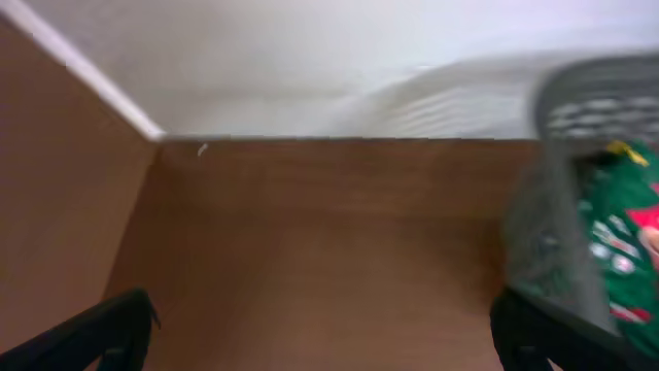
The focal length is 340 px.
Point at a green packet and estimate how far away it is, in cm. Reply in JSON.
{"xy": [619, 205], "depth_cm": 36.7}
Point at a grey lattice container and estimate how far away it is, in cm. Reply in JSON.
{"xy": [595, 107], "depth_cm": 33.4}
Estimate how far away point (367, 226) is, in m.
0.568
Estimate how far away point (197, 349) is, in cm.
52.7
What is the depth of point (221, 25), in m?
0.434
